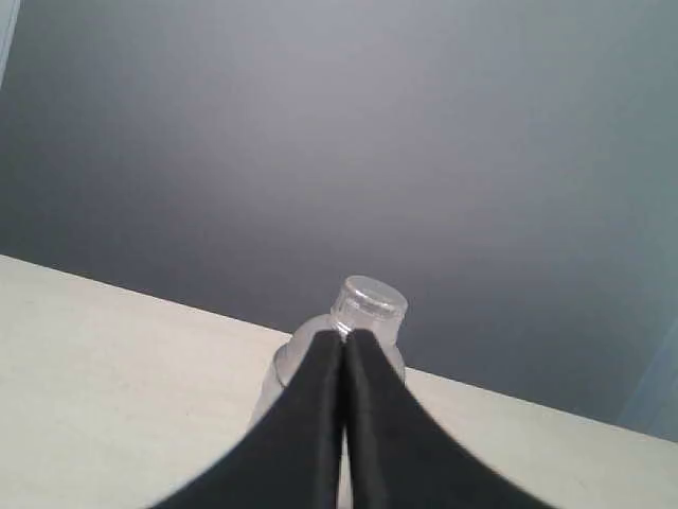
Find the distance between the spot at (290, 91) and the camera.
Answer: 37.5 inches
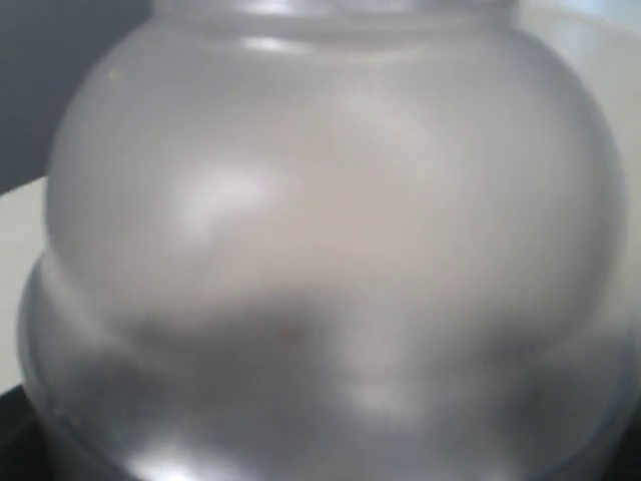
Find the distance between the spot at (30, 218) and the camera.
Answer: 18.2 inches
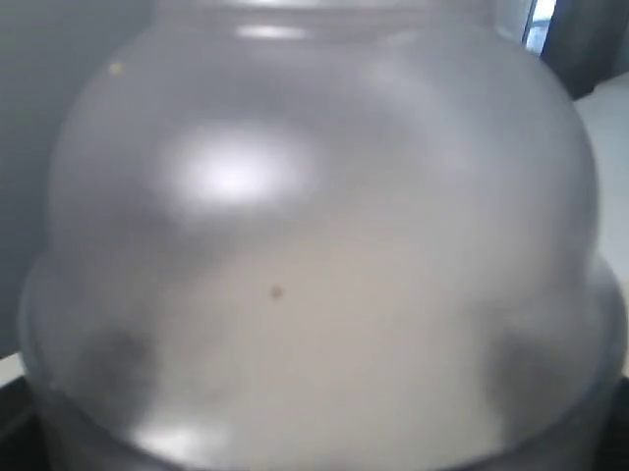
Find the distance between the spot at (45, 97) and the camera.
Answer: 28.6 inches
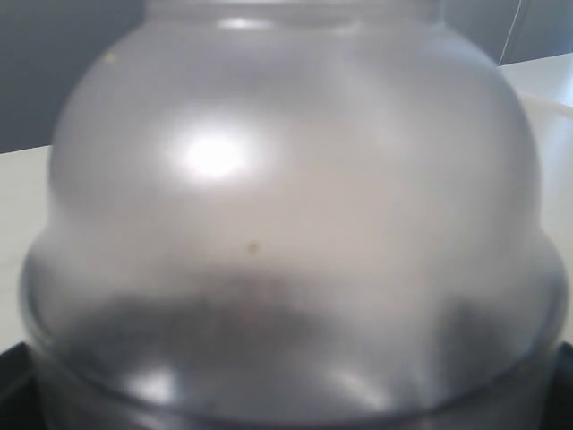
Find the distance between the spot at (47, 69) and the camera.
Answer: 27.8 inches
